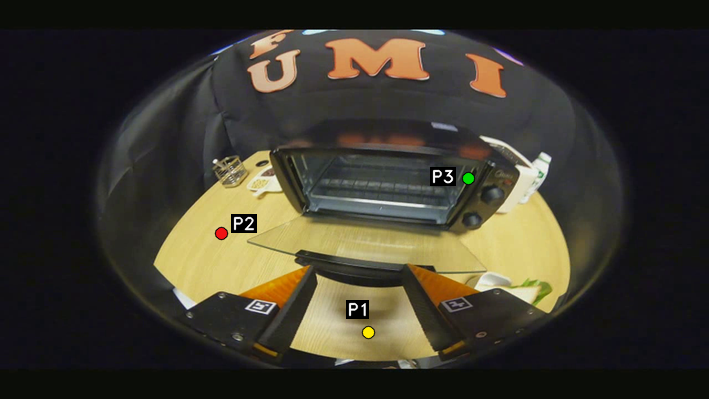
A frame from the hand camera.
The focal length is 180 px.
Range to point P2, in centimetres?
The depth is 36.8 cm.
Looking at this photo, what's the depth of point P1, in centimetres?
Its depth is about 20.9 cm.
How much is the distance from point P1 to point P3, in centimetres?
Best guess: 29.7 cm.
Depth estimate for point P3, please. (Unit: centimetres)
Estimated at 21.9 cm.
